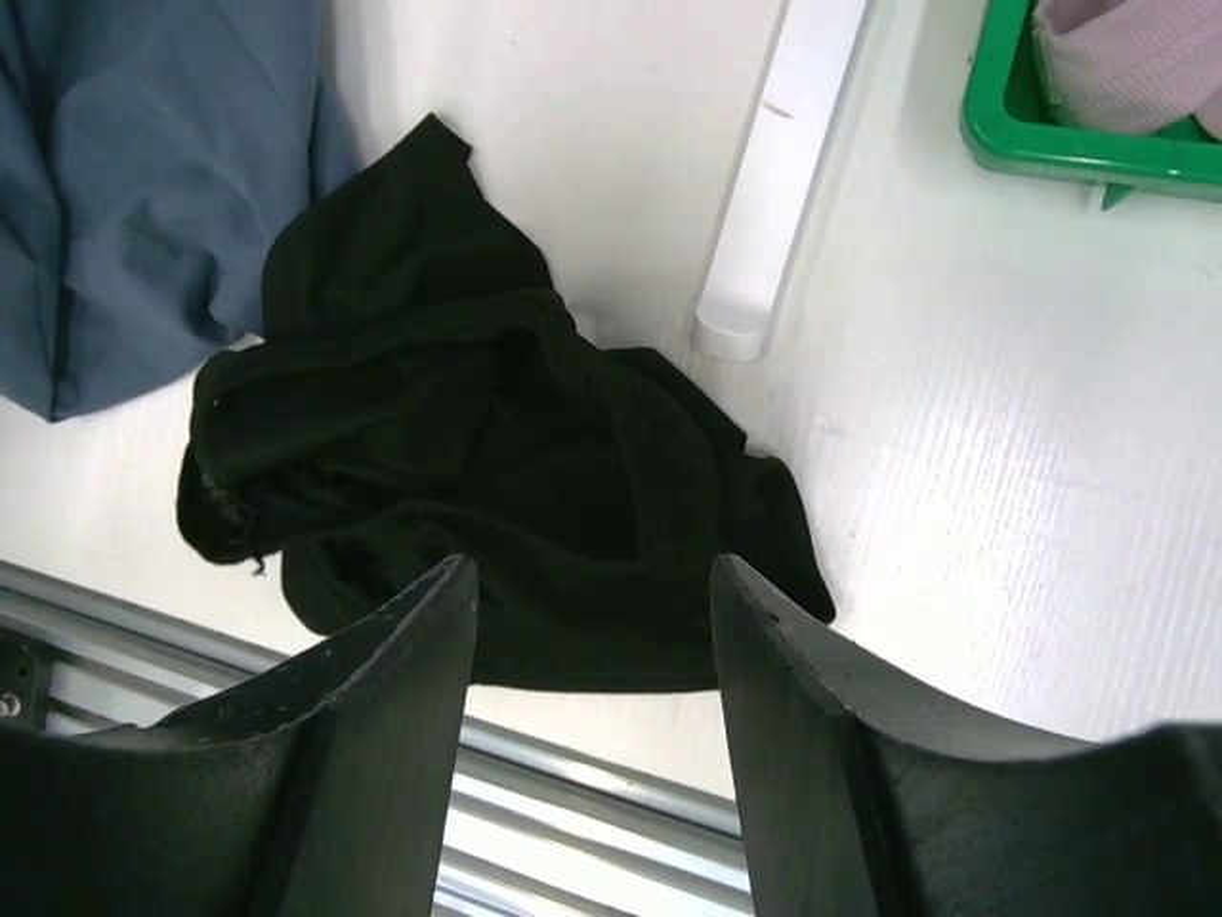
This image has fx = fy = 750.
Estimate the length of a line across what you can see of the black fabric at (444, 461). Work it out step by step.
Actual size ≈ 25.5 cm
Endpoints: (263, 278), (671, 691)
Size in the image = √((671 − 263)² + (691 − 278)²) = 581 px
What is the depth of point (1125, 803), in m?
0.04
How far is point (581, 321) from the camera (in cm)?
33.8
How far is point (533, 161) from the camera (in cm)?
33.8
